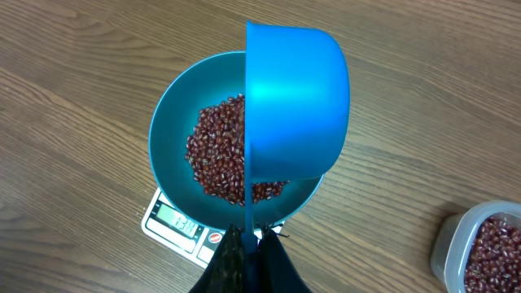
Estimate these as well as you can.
**hmm, the bowl at pixel 210,81... left of my hand or right? Tell me briefly.**
Left, judging by the image.

**how far is the bowl at pixel 210,81 in front of gripper along the direction its pointing
Give it in cm. Tell me briefly.**
Close to 21.5 centimetres.

**up/down in my cam frame to face the bowl at pixel 210,81
Tell me briefly.**
Up in the wrist-cam view.

